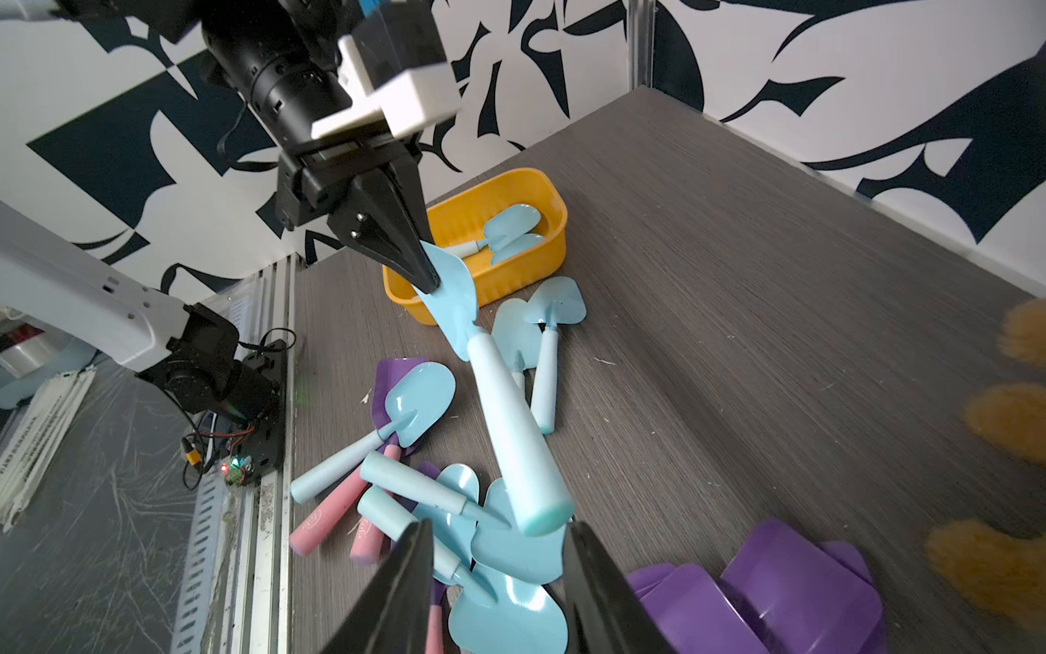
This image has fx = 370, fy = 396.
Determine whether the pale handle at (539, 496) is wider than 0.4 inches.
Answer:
Yes.
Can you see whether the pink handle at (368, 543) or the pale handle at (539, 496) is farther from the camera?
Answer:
The pink handle.
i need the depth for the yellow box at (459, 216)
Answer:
21.2 inches.
